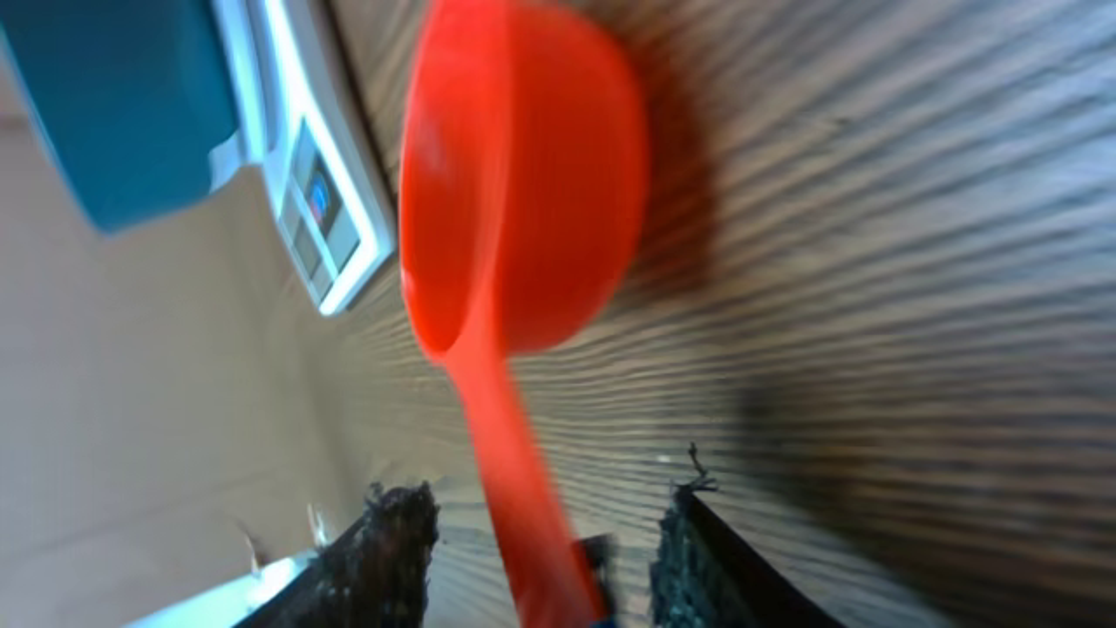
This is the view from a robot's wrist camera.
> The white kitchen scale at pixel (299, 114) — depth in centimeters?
Somewhere near 23.0 cm.
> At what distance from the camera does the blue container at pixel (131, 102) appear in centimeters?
Somewhere near 20.8 cm.
